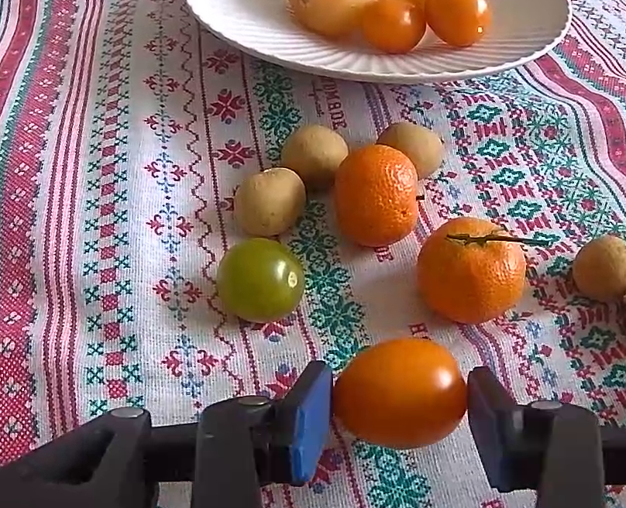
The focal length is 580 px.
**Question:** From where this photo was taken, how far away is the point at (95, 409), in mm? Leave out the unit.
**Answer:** 170

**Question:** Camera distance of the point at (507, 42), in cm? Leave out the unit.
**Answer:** 25.8

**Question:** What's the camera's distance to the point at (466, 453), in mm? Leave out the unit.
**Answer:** 169

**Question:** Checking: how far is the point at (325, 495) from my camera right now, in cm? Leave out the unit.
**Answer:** 16.1

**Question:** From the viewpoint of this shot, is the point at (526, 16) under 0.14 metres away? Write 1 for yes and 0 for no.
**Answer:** 0

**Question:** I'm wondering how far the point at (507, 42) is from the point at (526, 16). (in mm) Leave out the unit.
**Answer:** 34

